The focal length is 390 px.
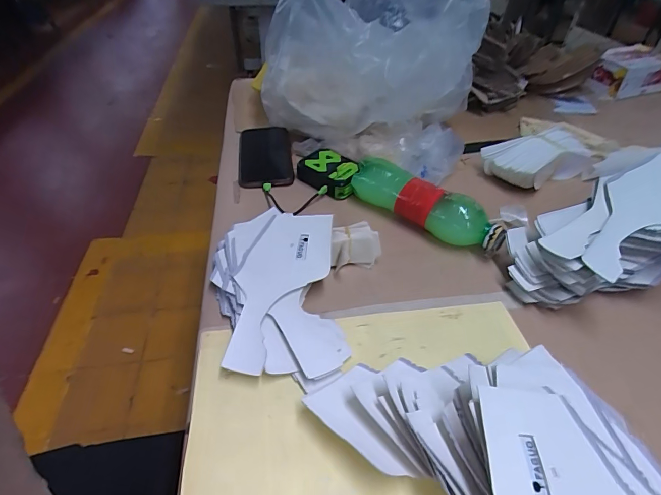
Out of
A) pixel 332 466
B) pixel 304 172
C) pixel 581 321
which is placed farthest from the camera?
pixel 304 172

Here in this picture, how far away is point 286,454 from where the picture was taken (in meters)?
0.302

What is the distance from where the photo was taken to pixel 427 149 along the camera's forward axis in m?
0.542

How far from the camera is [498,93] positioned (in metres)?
0.713

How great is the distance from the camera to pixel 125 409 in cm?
105.8

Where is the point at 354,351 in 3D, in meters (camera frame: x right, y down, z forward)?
(0.024, 0.100, 0.374)

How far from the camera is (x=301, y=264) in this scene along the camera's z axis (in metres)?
0.418

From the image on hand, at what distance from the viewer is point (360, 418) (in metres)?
0.312

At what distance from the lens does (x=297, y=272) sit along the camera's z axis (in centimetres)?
41.0

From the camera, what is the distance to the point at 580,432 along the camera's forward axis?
25.8 centimetres

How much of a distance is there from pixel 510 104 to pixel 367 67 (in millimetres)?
391

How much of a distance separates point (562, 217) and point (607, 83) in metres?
0.612

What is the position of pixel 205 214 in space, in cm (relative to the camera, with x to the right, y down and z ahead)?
(-51.0, -13.2, 157.6)

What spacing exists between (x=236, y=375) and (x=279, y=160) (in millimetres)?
420

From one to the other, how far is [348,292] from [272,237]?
105 millimetres

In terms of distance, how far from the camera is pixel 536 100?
0.783 meters

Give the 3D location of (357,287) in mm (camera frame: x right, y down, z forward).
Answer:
(30, 44, 434)

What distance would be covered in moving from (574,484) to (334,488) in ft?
0.517

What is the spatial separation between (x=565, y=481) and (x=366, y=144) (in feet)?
1.529

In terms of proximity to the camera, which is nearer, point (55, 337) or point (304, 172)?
point (304, 172)

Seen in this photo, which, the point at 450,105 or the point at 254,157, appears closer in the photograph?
the point at 450,105

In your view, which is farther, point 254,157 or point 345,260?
point 254,157

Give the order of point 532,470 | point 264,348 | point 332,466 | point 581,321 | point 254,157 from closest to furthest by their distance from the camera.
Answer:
point 532,470
point 332,466
point 264,348
point 581,321
point 254,157
